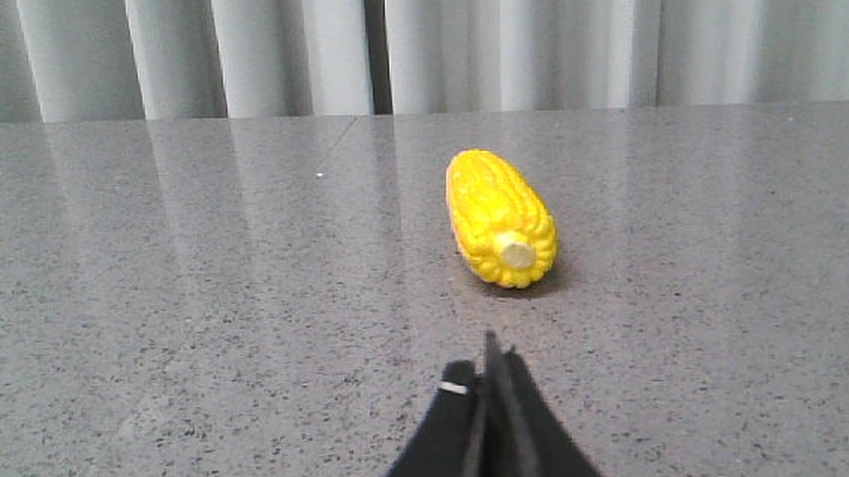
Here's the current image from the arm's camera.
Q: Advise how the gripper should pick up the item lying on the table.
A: Close the jaws gently across its narrow sides near the middle, so it doesn't roll or slip.
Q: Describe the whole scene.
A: A yellow corn cob, possibly a toy, lies on a speckled grey surface with one end facing the camera. Behind the surface is a pale, vertically ridged backdrop. A dark, blurry part, probably the gripper, pokes in at the bottom of the view.
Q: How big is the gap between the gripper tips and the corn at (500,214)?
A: 24.8 centimetres
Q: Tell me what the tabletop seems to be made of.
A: Speckled stone, perhaps granite
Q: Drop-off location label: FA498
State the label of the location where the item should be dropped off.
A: FA498
